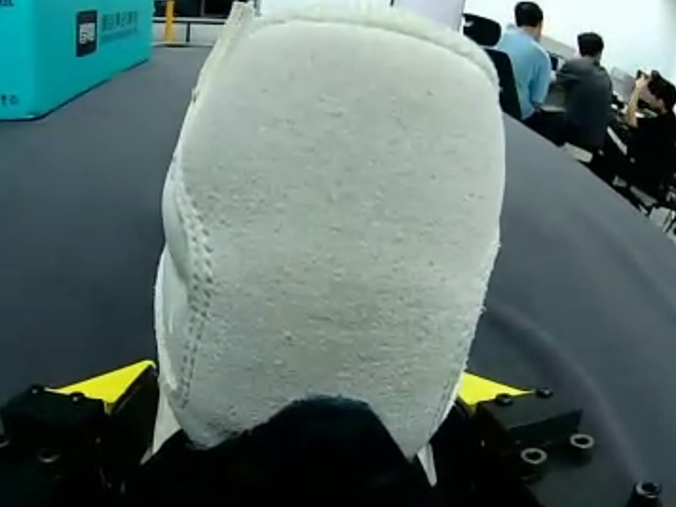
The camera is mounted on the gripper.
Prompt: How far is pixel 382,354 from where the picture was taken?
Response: 6.7cm

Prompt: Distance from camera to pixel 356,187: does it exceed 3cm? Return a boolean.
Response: true

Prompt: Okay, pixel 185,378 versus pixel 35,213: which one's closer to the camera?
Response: pixel 185,378

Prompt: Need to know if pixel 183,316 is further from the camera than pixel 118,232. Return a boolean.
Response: false

